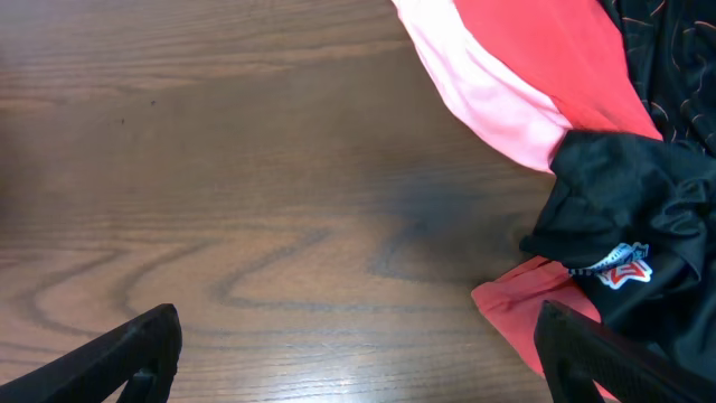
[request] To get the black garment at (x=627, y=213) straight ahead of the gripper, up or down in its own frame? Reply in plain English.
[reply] To aim directly at the black garment at (x=627, y=213), the end effector must shift, in its own frame, down.
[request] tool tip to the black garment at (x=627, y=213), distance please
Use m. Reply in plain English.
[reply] The fingertips are 0.263m from the black garment at (x=627, y=213).
